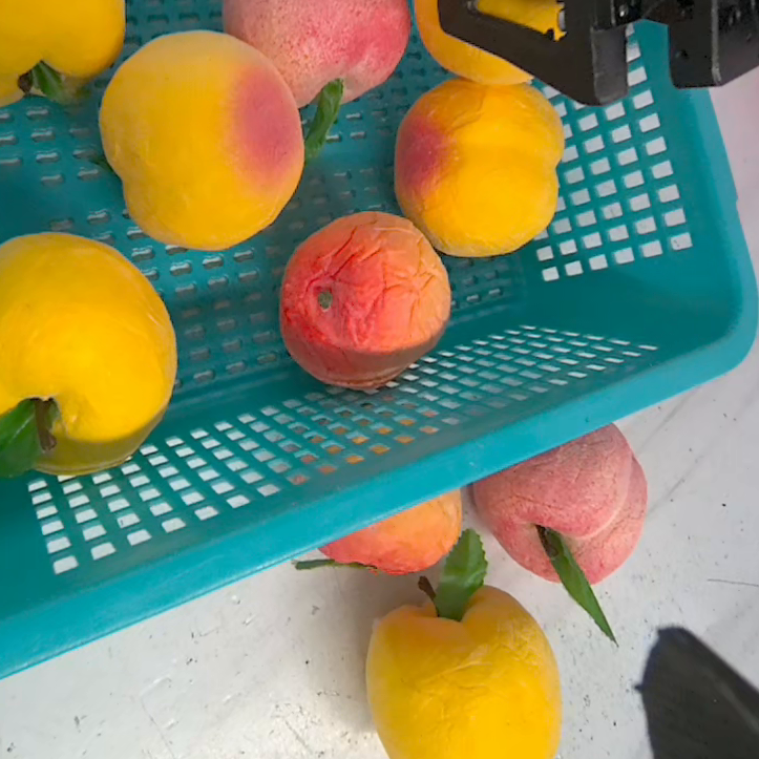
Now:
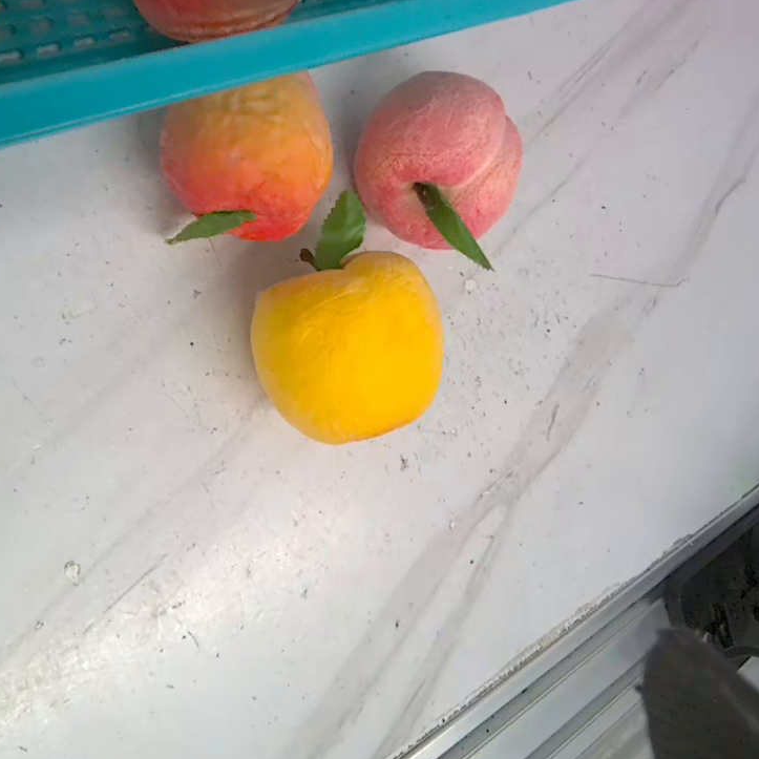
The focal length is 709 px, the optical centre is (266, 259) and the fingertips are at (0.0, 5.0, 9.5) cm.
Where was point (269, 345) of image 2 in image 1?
[387, 700]
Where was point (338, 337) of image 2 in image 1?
[459, 713]
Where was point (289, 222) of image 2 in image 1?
[414, 569]
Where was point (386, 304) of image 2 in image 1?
[508, 681]
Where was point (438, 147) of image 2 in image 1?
[564, 501]
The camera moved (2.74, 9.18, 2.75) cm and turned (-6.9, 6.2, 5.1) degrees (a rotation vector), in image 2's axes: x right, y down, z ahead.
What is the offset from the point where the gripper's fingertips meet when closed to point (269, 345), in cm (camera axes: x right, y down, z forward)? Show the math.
Match in image 1: (387, 700)
Lens distortion: small, but non-square pixels can throw off triangulation
Depth ≈ 27.0 cm
Right of the camera ≈ 0.1 cm
Down from the camera ≈ 3.1 cm
From the fingertips = (right, down, depth) - fingertips = (0.1, 3.1, 27.0) - (0.0, 5.0, 9.5) = (0.1, -1.9, 17.5) cm
Between the fingers? no
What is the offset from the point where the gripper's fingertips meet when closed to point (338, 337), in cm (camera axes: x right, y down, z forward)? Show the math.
Match in image 1: (459, 713)
Lens distortion: small, but non-square pixels can throw off triangulation
Depth ≈ 25.4 cm
Right of the camera ≈ 2.6 cm
Down from the camera ≈ 2.6 cm
From the fingertips = (right, down, depth) - fingertips = (2.6, 2.6, 25.4) - (0.0, 5.0, 9.5) = (2.6, -2.4, 15.9) cm
Between the fingers? no
